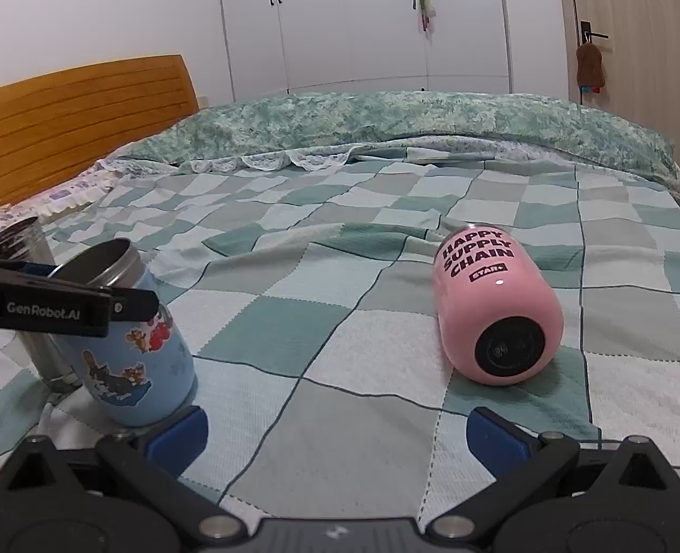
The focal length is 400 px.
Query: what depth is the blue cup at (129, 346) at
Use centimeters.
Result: 20 cm
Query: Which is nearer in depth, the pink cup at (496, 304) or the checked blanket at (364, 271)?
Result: the pink cup
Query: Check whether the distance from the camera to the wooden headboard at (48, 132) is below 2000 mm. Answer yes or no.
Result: yes
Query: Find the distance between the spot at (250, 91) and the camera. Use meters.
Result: 2.31 m
